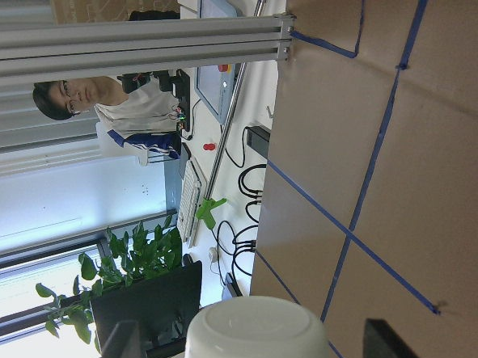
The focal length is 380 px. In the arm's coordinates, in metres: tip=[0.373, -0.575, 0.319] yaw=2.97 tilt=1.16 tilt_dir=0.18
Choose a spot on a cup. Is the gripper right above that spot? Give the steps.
Cup: at (255, 343)
Where the gripper would land: (248, 329)
Offset right in the picture: about 0.022 m
Offset up in the picture: about 0.016 m, ignoring height (the point only appears below the landing spot because of the viewpoint)
Picture right, in the arm's axes = (cos(yaw), sin(yaw)) = (cos(2.97), sin(2.97)) = (-0.985, 0.171)
Picture up, in the arm's axes = (-sin(yaw), cos(yaw)) = (-0.171, -0.985)
Move = offset right * picture right + offset up * picture up = 0.022 * (-0.985, 0.171) + 0.016 * (-0.171, -0.985) = (-0.024, -0.012) m
Target = tip + move = (0.373, -0.575) + (-0.024, -0.012) = (0.349, -0.587) m
Length of the move = sqrt((-0.024)^2 + (-0.012)^2) = 0.027 m
Lined up (within 0.02 m)? 0.027 >= 0.02, so no
